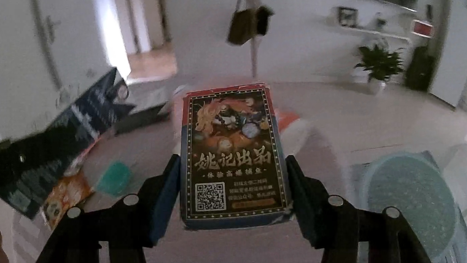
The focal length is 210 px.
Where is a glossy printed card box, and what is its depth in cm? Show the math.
Position in the image: (233, 154)
Edges: (181, 164), (282, 151)
Size in pixels = sqrt((282 - 181)^2 + (164 - 151)^2) = 102 px
Real size ≈ 6.1 cm
Depth = focal length * real size / size in pixels = 210 * 6.1 / 102 = 12.6 cm
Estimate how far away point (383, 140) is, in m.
1.168
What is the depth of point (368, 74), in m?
1.729
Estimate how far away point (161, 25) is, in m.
2.951
